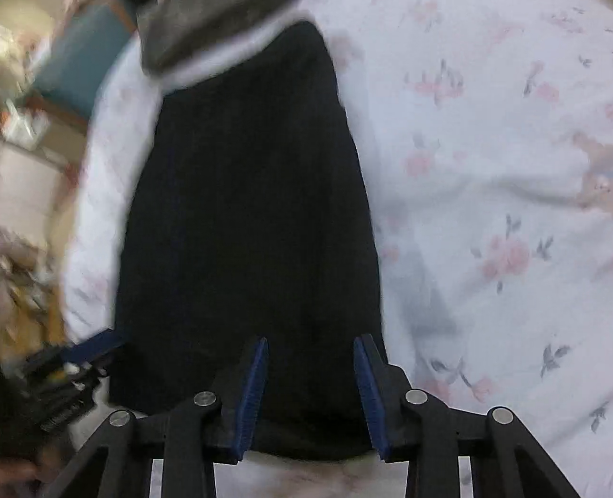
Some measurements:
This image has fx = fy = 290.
Looking through the camera, the spot at pixel [79, 372] is about 17 cm away.
Looking through the camera, the spot at pixel [172, 254] is about 22 cm away.
Looking through the camera, the spot at pixel [219, 162] is about 22 cm away.
Looking through the camera, the spot at pixel [243, 82] is about 24 cm away.
Looking through the camera, the spot at pixel [337, 310] is about 15 cm away.
Looking through the camera, the spot at pixel [158, 55] is about 31 cm away.
Along the camera's viewing axis, the spot at pixel [420, 305] is 14 cm out.
